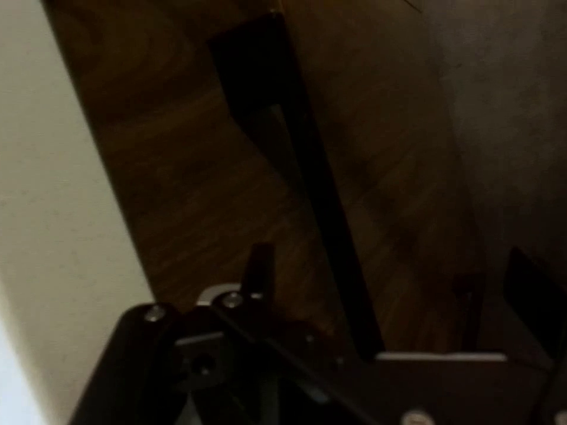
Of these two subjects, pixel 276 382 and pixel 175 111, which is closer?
pixel 276 382

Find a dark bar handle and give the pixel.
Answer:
(322, 195)

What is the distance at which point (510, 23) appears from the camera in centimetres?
75.2

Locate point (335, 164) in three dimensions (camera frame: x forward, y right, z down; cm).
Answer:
(26.6, 3.2, -3.0)

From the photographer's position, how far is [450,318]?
0.445 metres

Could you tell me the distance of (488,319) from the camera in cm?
90.9

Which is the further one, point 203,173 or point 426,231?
point 426,231

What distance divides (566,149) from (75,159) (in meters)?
0.863

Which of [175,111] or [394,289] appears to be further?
[394,289]

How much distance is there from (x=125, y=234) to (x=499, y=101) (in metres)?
0.826

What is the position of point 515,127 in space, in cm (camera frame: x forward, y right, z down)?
(78.7, 43.3, -15.8)

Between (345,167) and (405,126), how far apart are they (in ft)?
0.639

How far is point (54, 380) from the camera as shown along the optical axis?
104 millimetres

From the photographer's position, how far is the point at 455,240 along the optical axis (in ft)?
1.816

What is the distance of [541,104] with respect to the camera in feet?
2.500

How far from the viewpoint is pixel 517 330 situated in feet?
2.918

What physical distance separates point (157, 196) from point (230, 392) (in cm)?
6.5

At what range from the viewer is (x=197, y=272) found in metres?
0.150
